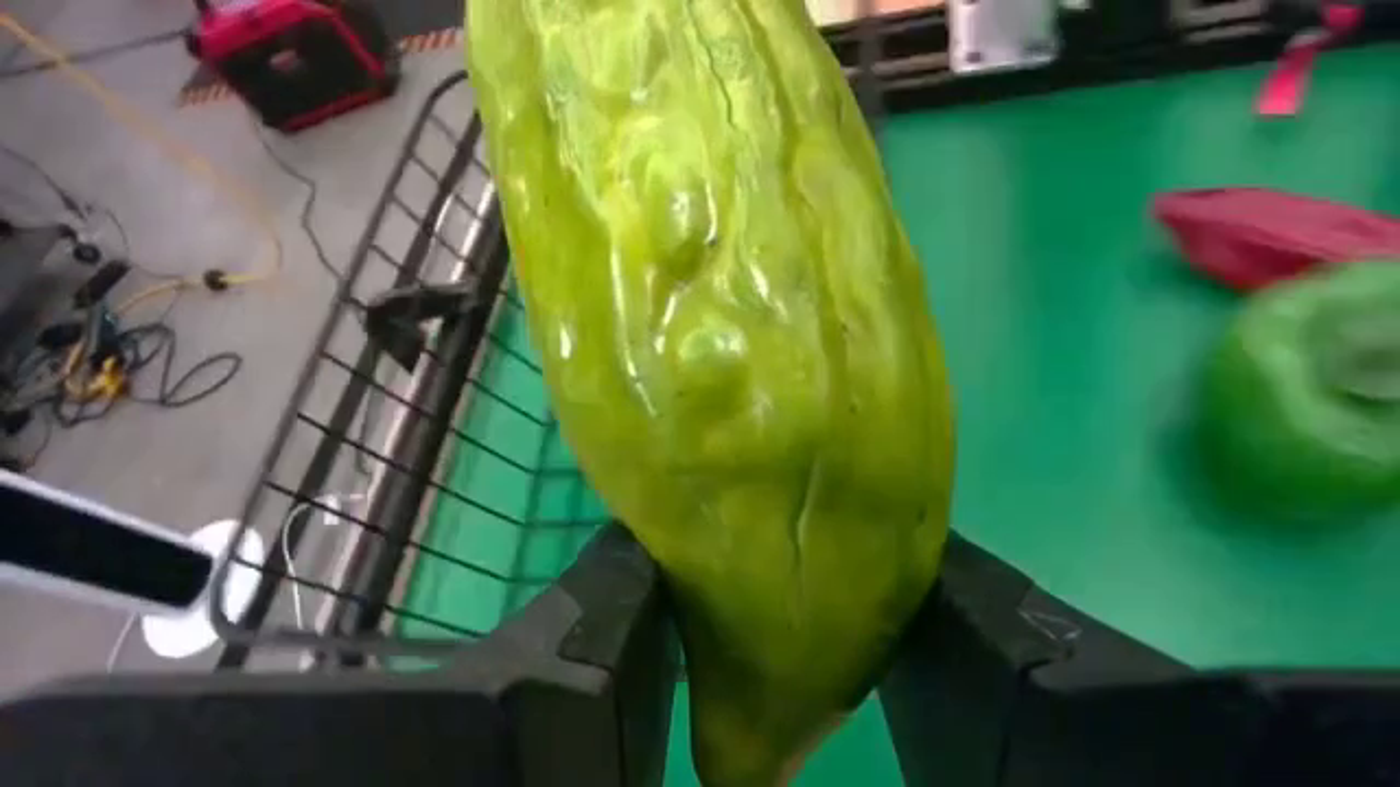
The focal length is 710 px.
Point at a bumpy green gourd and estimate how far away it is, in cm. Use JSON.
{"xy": [716, 265], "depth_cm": 6.8}
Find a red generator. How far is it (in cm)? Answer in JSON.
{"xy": [302, 53], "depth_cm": 241.5}
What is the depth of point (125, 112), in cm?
328.5
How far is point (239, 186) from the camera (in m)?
2.59
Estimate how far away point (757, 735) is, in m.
0.08
